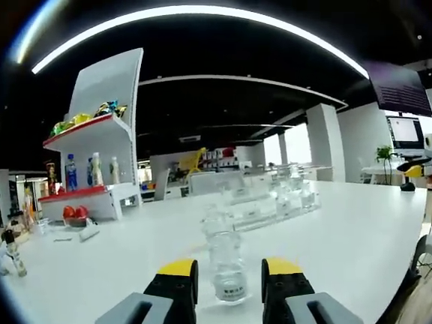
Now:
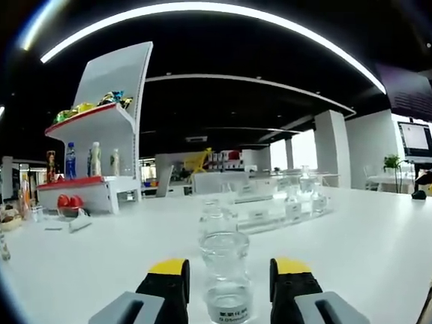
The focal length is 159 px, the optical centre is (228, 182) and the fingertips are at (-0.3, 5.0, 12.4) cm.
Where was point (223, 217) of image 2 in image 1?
[221, 220]
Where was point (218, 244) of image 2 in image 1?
[218, 240]
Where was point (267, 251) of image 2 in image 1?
[260, 245]
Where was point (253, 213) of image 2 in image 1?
[246, 212]
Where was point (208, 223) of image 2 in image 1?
[208, 225]
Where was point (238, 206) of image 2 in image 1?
[233, 207]
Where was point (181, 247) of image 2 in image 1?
[185, 246]
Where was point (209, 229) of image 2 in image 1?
[210, 230]
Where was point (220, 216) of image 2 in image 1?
[218, 219]
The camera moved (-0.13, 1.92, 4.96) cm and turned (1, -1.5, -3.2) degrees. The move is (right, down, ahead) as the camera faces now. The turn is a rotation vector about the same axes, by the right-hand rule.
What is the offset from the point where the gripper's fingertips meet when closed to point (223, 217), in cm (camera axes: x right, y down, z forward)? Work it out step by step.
In image 1: (221, 220)
Lens distortion: small
With the camera's turn undone = (221, 220) rotated by (-1, 1.5, 3.2) degrees = (223, 223)
Disparity in y = 223 - 217 = 6 px, too small to triangulate
Depth by eye ~ 20.9 cm
Right of the camera = (x - centre x) * depth / focal length = (223 - 228) * 20.9 / 159 = -0.7 cm
Down from the camera = (y - centre y) * depth / focal length = (217 - 182) * 20.9 / 159 = 4.6 cm
From the fingertips = (right, down, depth) - fingertips = (-0.7, 4.6, 20.9) - (-0.3, 5.0, 12.4) = (-0.4, -0.4, 8.5) cm
Between the fingers? no
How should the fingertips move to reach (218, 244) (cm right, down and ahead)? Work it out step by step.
In image 1: (218, 240)
Lens distortion: small
With the camera's turn undone = (218, 240) rotated by (-1, 1.5, 3.2) degrees = (219, 243)
Disparity in x = 219 - 218 = 1 px, too small to triangulate
Depth by eye ~ 11.2 cm
Right of the camera ~ -0.8 cm
Down from the camera ~ 4.6 cm
From the fingertips = (right, down, depth) - fingertips = (-0.8, 4.6, 11.2) - (-0.3, 5.0, 12.4) = (-0.5, -0.4, -1.2) cm
Between the fingers? yes
